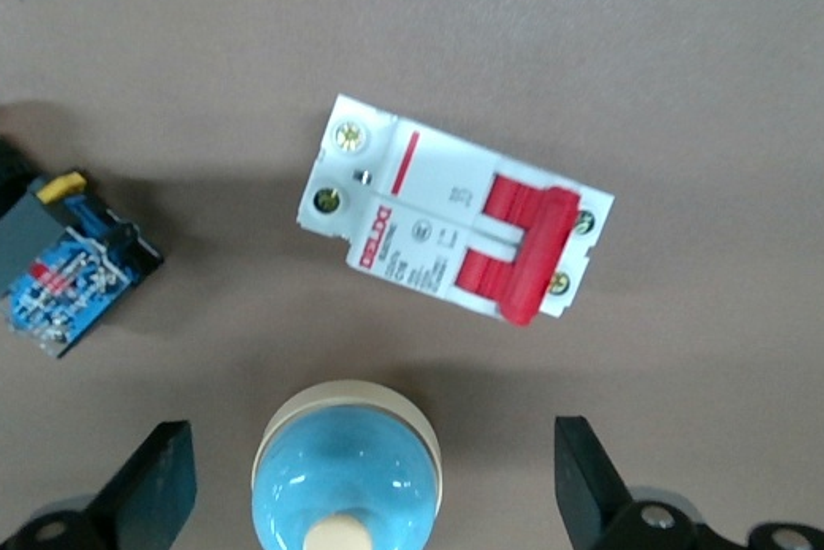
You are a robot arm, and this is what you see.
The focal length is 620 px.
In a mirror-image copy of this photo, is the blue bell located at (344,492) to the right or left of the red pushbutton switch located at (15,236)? left
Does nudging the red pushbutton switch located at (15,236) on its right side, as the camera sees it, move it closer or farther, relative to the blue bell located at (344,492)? farther
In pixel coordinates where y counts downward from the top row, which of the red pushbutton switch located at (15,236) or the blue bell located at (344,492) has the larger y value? the blue bell
